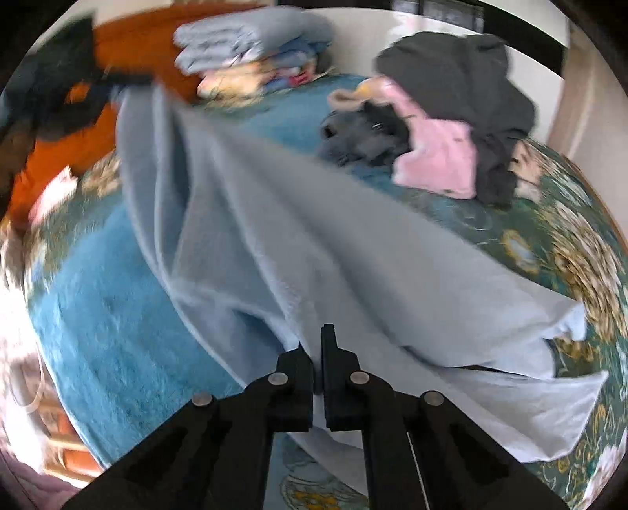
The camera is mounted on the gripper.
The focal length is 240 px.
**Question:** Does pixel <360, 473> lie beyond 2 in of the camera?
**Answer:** Yes

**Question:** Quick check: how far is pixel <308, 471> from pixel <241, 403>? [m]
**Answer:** 0.123 m

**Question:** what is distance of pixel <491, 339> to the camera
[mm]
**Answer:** 163 mm

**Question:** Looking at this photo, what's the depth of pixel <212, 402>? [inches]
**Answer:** 2.5 in

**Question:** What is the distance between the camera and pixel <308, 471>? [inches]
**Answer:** 5.0 in

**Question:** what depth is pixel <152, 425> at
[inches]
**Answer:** 5.4 in

